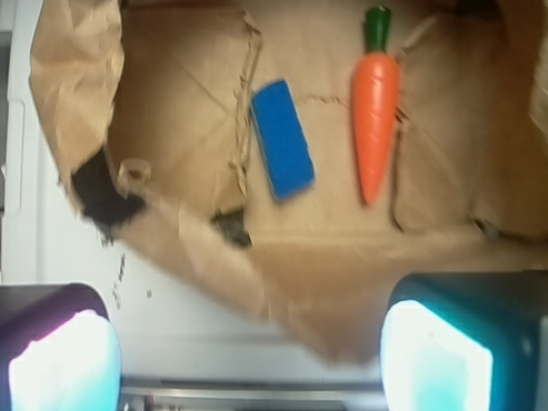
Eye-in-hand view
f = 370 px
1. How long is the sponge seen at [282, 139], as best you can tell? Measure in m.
around 0.071 meters
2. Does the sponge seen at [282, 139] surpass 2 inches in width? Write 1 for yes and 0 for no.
0
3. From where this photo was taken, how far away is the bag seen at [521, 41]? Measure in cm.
around 18.8 centimeters
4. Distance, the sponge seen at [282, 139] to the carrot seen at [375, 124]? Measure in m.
around 0.061 meters
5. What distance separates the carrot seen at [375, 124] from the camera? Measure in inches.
around 9.2 inches
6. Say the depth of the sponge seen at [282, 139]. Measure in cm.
around 23.0 centimeters
